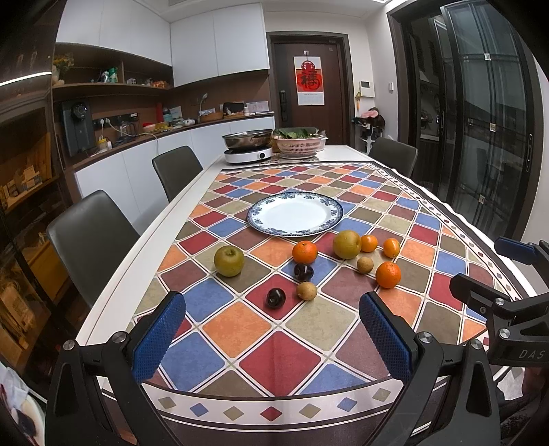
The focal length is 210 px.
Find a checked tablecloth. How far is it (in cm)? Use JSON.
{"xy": [240, 329], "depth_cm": 24.3}
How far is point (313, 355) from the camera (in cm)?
20.4
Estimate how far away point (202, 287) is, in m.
0.311
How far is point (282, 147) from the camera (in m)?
0.948
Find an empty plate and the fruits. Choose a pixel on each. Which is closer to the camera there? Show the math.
Empty plate: pixel (295, 214), depth ~ 48.1 cm
Fruits: pixel (305, 266), depth ~ 30.1 cm
Depths: 30.1 < 48.1
Closer to the camera: fruits
